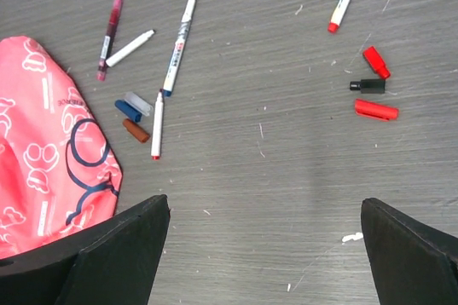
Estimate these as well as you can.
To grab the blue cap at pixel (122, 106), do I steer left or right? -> left
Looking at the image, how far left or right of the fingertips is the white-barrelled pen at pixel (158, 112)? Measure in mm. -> left: 133 mm
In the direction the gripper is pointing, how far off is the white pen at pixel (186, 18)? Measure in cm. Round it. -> 31 cm
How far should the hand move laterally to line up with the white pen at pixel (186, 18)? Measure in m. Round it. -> left: 0.10 m
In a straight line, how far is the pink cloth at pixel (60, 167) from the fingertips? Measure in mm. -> 383 mm
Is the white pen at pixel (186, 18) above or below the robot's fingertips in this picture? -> above
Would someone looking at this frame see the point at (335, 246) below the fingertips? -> yes
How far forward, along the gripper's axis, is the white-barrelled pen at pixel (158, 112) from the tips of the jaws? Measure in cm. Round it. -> 23 cm
